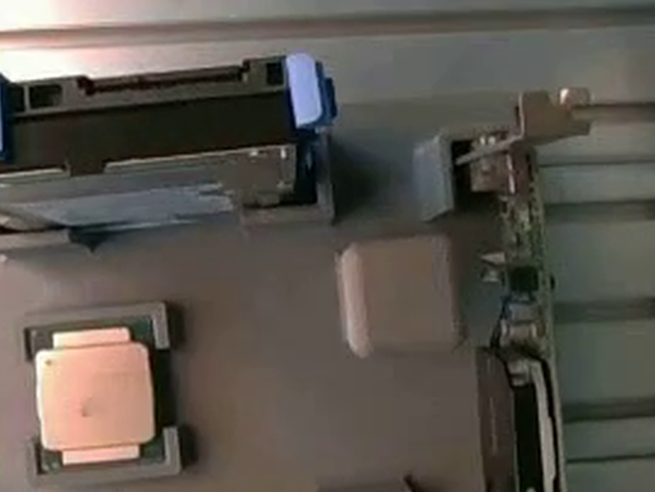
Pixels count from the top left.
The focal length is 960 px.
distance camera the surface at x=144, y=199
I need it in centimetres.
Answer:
roughly 28.5 cm
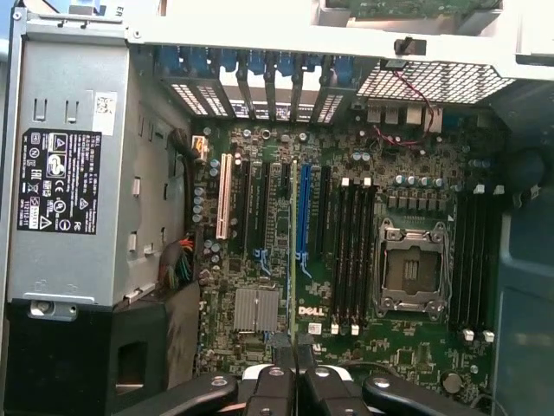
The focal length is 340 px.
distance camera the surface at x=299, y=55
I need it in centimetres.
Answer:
roughly 24.1 cm
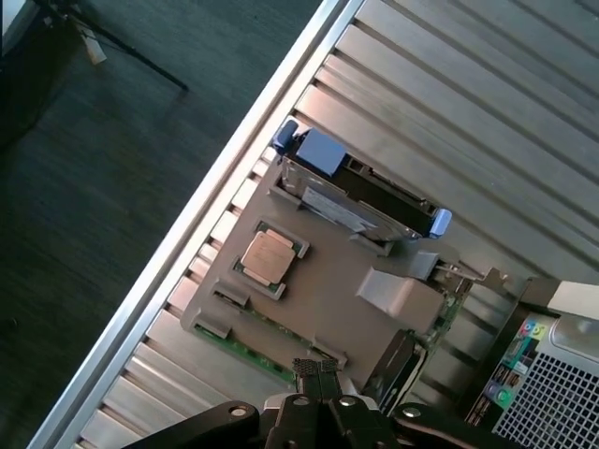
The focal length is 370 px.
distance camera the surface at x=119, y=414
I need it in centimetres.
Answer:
roughly 37.2 cm
